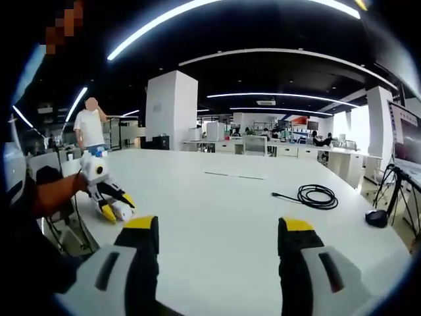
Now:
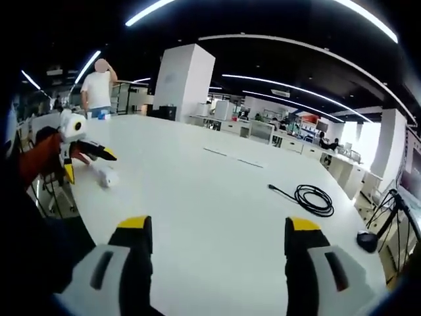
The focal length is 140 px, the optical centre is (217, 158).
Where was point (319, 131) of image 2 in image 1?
[311, 130]
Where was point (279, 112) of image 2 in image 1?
[268, 122]
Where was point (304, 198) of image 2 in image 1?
[307, 197]
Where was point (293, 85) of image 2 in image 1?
[276, 92]
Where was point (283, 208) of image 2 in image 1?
[289, 211]
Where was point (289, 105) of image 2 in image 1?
[276, 113]
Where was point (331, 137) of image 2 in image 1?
[324, 133]
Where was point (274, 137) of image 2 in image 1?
[269, 147]
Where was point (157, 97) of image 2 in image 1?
[148, 129]
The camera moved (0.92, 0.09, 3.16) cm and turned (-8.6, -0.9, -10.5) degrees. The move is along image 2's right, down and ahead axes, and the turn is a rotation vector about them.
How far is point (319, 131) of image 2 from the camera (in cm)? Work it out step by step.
Match in image 1: (311, 130)
Lens distortion: too large to triangulate
Depth by eye ≈ 406.1 cm
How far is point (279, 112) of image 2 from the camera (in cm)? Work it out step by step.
Match in image 1: (268, 122)
Lens distortion: too large to triangulate
Depth by eye ≈ 520.1 cm
